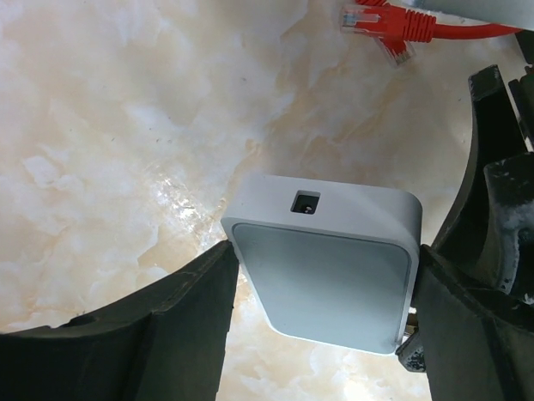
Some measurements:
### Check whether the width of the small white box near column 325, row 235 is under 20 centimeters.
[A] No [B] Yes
[B] Yes

